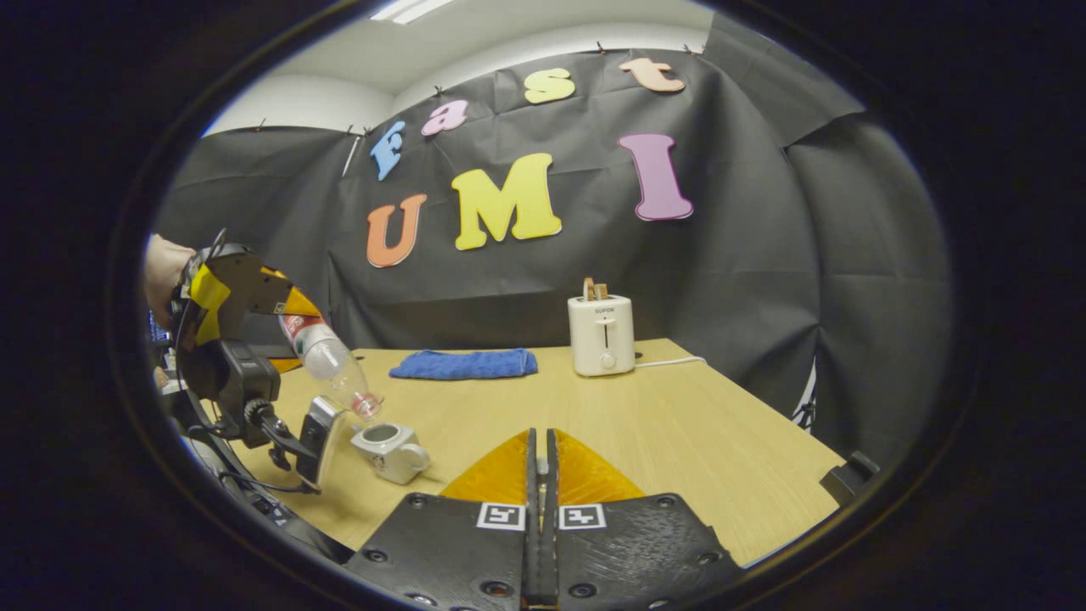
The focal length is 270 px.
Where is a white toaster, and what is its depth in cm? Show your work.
Pixel: (601, 333)
Edges: (570, 337), (632, 333)
Size in pixels = √((632 - 570)² + (337 - 333)²) = 62 px
Actual size ≈ 11.7 cm
Distance from the camera = focal length · actual size / size in pixels = 270 · 11.7 / 62 = 51.0 cm
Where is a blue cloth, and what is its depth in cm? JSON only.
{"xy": [466, 364], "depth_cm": 59.1}
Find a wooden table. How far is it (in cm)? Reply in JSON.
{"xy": [678, 425], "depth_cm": 27.4}
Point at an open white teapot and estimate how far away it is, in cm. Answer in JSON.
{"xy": [389, 451], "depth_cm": 17.8}
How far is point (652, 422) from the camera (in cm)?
29.6
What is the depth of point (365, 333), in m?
0.93
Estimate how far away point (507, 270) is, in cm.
75.6
